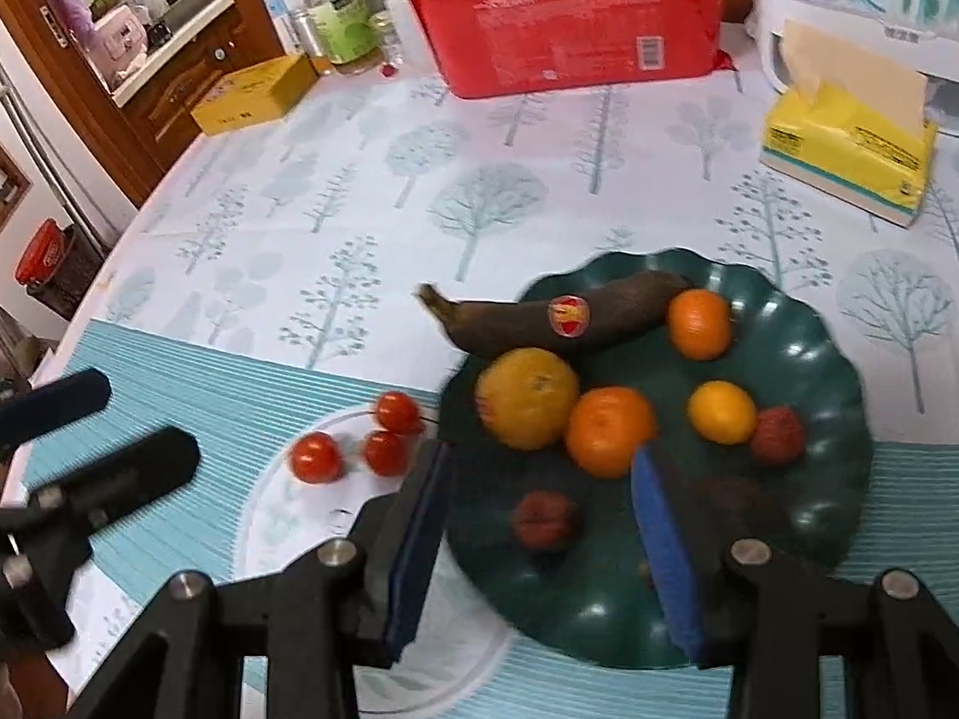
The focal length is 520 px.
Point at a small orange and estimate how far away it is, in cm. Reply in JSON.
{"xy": [612, 420], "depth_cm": 24.9}
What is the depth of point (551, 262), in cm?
37.0
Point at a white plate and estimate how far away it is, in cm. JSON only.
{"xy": [460, 644], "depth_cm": 23.8}
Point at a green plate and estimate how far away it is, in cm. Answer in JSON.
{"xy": [583, 601], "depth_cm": 23.2}
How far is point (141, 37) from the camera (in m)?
1.041
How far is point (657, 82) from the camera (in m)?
0.475
